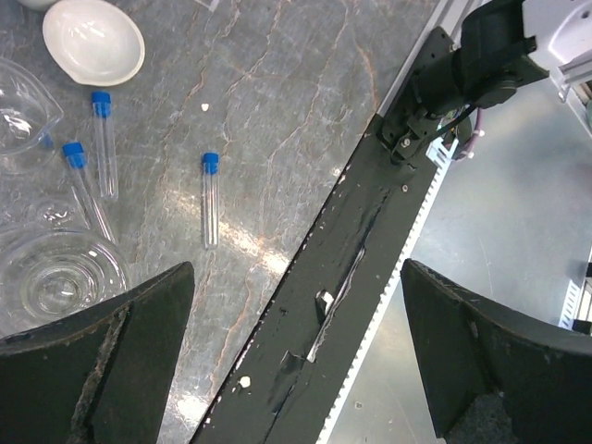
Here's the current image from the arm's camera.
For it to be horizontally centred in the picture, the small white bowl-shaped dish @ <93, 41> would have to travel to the right.
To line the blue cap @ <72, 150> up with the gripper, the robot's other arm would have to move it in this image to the right.
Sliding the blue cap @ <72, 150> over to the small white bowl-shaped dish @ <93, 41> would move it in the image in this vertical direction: up.
